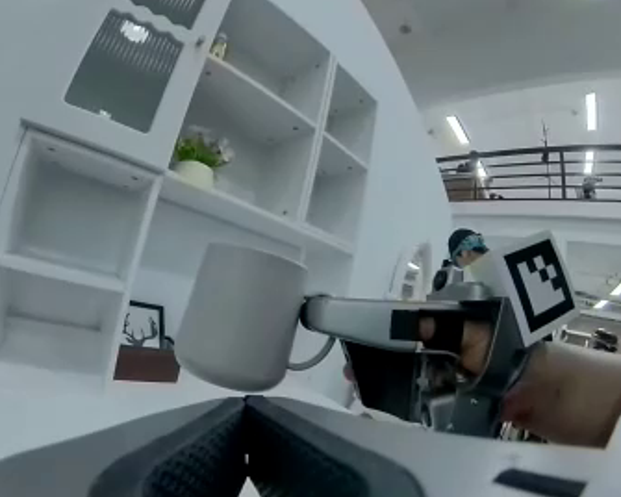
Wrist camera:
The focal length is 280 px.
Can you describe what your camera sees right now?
A light grey mug is in front of my camera, next to another gripper device that carries a black-and-white square marker and has a person's hand on it. Behind it is a white shelving unit with a potted plant and a framed deer picture, and to the right is a large room with ceiling lights and a railing. The dark fingers of my own gripper show at the bottom.
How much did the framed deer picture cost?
I can't tell its price from this image.
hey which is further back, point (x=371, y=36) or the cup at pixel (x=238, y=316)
Point (x=371, y=36).
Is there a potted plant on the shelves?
Yes, there is.
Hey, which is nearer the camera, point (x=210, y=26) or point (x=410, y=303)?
Point (x=410, y=303).
